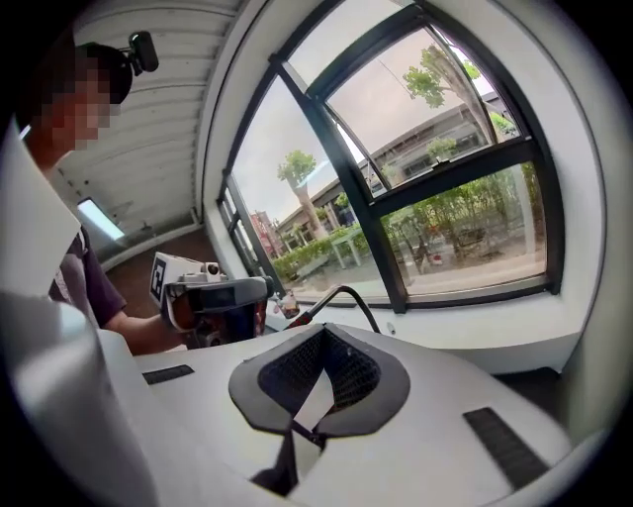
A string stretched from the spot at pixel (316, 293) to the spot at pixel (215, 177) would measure two hundred thirty-four centimetres.
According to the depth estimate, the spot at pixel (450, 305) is sixty-six centimetres from the camera.
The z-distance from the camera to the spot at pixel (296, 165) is one hundred fourteen centimetres.
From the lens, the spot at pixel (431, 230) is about seventy centimetres away.
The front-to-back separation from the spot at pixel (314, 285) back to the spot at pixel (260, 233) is twenty-six centimetres.
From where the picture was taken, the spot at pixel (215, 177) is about one hundred eighty-nine centimetres away.
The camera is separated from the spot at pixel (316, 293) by one hundred seventy-one centimetres.
